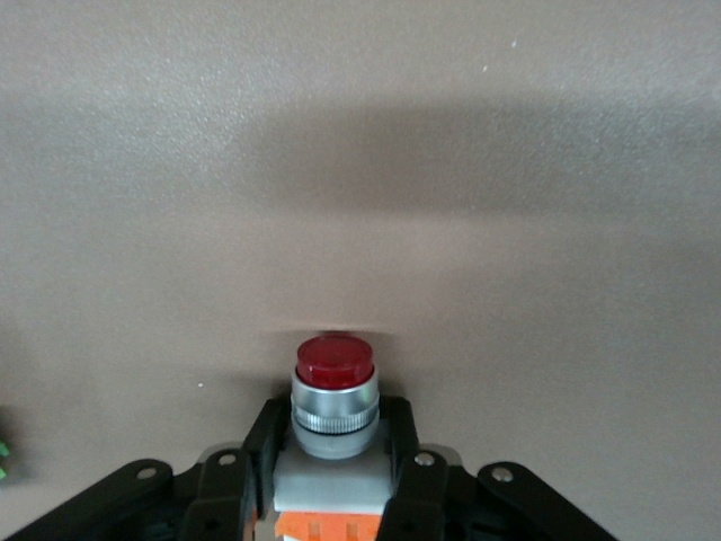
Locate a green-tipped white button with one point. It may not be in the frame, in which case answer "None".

None

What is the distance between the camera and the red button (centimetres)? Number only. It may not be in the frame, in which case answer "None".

12.7

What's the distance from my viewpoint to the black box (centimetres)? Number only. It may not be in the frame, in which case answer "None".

None

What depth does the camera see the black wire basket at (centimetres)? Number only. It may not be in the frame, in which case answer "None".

None

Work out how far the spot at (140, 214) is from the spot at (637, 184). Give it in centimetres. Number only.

15.4

